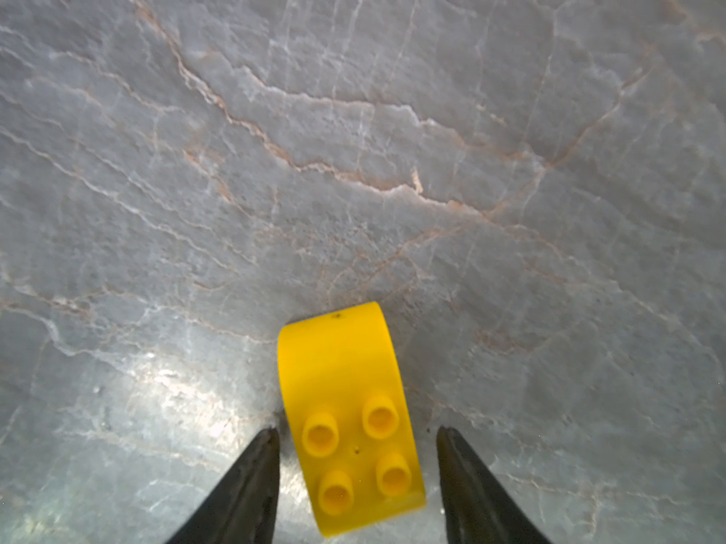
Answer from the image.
**Question:** camera distance: point 56,54 less than point 669,385?
[A] No [B] Yes
**Answer:** [B] Yes

**Question:** Find the distance between point 180,308 and the camera.
[A] 30 mm [B] 93 mm [C] 44 mm [D] 64 mm
**Answer:** [B] 93 mm

**Question:** Give me the range from the camera to point 429,292.
[A] 100 mm [B] 62 mm
**Answer:** [A] 100 mm

**Question:** Looking at this photo, what's the depth of point 443,498?
[A] 93 mm [B] 62 mm
**Answer:** [A] 93 mm

**Question:** How far does the camera sit from point 95,145?
[A] 389 mm [B] 87 mm [C] 184 mm
**Answer:** [B] 87 mm

